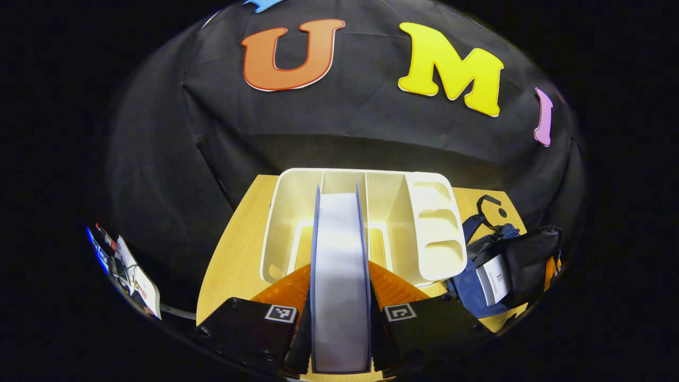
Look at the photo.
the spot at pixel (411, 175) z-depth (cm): 31.5
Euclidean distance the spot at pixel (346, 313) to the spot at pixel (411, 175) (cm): 30.2
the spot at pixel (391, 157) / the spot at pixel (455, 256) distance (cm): 36.0
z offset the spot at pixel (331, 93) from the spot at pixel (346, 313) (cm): 28.7
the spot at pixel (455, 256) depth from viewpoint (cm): 23.0
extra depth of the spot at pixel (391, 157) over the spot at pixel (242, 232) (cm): 9.7
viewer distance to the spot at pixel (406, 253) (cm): 28.3
